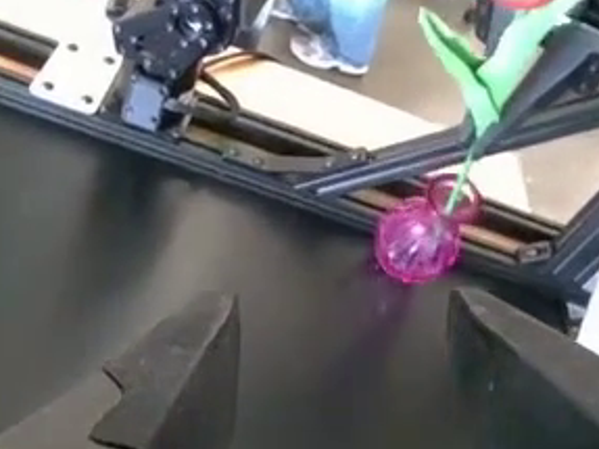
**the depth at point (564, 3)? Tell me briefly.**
Around 326 millimetres.

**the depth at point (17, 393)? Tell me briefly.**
Around 363 millimetres.

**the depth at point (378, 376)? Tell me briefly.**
Around 455 millimetres.

